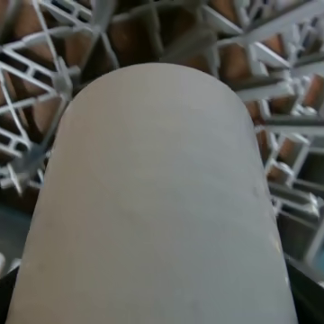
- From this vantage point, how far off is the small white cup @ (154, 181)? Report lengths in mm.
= 67
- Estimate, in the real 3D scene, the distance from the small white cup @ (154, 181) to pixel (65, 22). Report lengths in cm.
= 17.8
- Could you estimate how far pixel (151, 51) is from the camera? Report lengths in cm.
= 22.4
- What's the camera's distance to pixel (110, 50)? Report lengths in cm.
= 20.6
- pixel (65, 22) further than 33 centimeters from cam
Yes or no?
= No
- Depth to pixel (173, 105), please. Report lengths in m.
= 0.081
